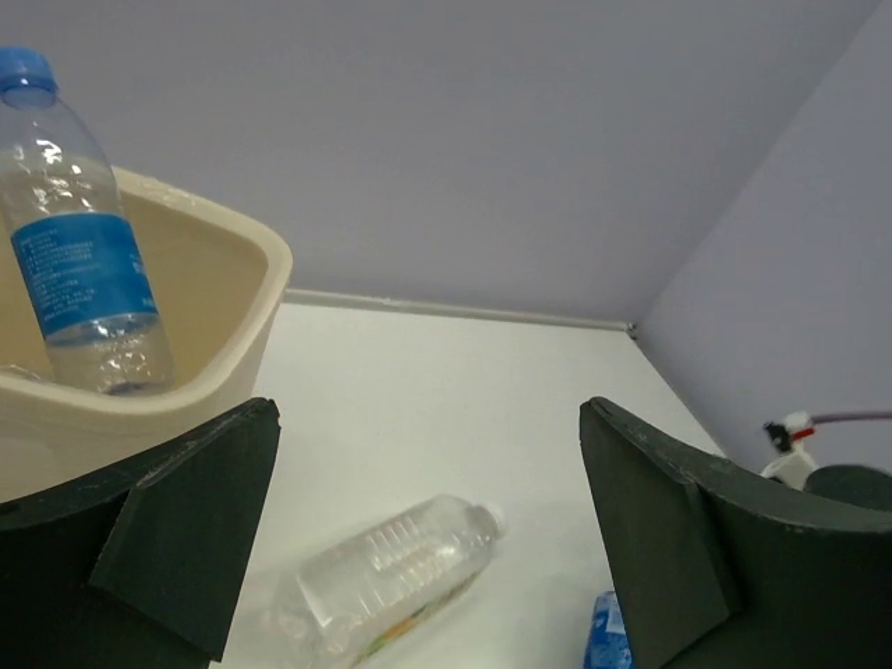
The left/right gap between the gripper fingers and the bin at 218,265 measures 16.8 cm left.
In the photo, the blue cap at 25,68 is found to the left of the gripper.
The approach-axis offset between the TCP and the bottle at 78,258 is 14.7 cm.
Compared with the jaws, the bottle at 78,258 is off to the left.
Along the camera's viewing axis, the bin at 218,265 is 40.8 cm out.
